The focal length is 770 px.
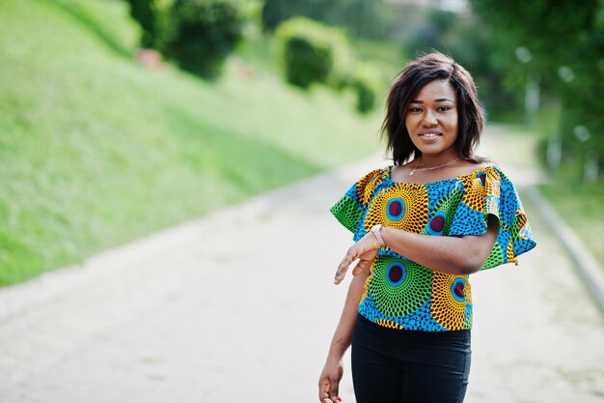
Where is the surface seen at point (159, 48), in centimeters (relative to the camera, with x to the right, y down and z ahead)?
(-360, -385, 1947)

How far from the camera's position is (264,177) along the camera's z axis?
14.5 metres

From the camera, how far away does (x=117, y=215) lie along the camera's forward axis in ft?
29.5

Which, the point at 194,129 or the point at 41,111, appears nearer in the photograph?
the point at 41,111

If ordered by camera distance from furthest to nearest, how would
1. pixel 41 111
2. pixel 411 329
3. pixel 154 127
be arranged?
pixel 154 127
pixel 41 111
pixel 411 329

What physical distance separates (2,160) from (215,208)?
343 cm

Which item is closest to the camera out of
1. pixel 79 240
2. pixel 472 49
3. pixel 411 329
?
pixel 411 329

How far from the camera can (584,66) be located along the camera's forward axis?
16.5 m

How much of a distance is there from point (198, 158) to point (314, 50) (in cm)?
1586

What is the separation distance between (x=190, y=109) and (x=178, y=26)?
15.2 feet

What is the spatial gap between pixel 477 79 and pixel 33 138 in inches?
2133

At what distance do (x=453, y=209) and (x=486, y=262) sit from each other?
0.21 m

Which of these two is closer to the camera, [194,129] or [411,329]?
[411,329]

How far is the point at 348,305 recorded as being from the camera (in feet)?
8.43

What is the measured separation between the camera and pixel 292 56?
27359 mm

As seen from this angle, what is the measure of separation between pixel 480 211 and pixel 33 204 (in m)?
6.65

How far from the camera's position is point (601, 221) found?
13117 mm

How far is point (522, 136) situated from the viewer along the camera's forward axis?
158 ft

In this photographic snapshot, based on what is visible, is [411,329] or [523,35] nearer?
[411,329]

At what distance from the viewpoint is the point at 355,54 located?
65188 mm

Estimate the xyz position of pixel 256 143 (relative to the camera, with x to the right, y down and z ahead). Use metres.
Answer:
(-0.98, -1.24, 16.48)

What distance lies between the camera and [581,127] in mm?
18547

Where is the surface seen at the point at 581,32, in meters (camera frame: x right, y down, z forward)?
(6.22, -3.76, 17.14)
